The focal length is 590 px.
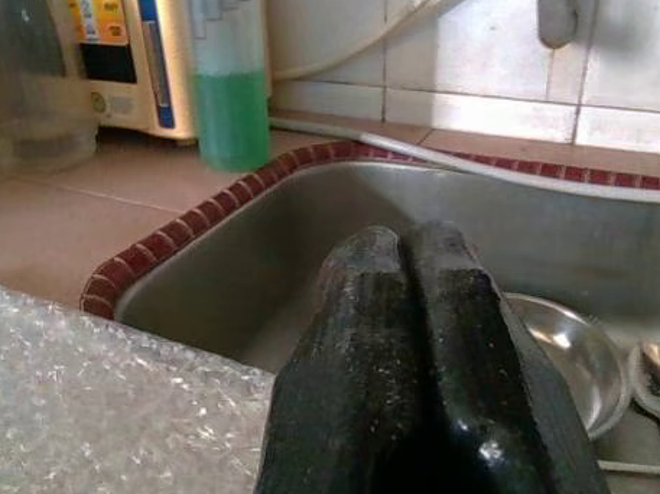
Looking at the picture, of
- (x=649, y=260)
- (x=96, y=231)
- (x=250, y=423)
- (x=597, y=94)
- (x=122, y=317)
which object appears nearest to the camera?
(x=250, y=423)

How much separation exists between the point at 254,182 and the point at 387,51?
20.9cm

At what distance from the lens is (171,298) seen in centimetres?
38.2

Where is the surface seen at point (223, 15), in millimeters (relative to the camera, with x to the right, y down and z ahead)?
(-80, -173, 424)

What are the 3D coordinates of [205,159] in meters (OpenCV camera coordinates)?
(-0.104, -0.074, 0.486)

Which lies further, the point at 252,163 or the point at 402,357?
the point at 252,163

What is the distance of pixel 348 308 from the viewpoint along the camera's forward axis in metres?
0.07

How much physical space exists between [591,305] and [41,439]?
1.422 feet

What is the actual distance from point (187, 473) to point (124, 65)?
0.39 metres

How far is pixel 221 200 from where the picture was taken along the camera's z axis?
0.44m

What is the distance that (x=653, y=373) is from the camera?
1.486 ft

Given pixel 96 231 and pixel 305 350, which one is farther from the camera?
pixel 96 231

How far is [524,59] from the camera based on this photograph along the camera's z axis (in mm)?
519

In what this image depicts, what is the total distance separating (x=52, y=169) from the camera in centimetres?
49.5

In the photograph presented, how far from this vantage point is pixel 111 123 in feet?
1.72

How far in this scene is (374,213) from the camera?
54.1cm

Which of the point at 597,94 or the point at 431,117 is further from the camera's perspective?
the point at 431,117

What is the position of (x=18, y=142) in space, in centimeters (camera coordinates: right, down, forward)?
(-26.8, -9.0, 49.8)

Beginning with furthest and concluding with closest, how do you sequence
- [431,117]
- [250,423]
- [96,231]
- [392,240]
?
[431,117]
[96,231]
[250,423]
[392,240]

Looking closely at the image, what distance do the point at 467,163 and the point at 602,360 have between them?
0.642 feet

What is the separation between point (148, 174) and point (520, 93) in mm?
345

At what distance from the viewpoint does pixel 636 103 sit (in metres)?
0.50

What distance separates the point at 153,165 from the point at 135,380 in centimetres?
29.9
